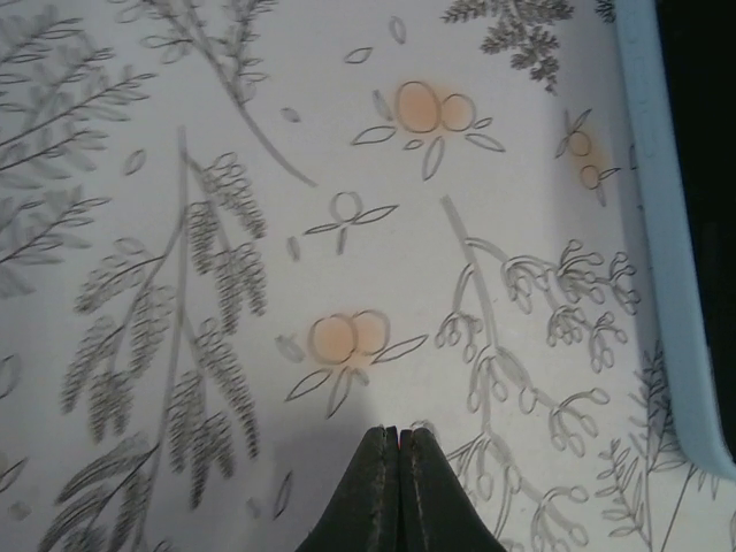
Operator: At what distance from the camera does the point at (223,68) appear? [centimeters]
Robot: About 10.9 centimeters
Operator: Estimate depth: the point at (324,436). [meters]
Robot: About 0.105 meters
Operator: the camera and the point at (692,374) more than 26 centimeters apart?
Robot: No
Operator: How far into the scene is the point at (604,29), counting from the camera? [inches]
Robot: About 5.2 inches
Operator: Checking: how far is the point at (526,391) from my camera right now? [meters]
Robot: About 0.115 meters
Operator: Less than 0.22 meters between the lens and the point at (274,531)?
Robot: Yes
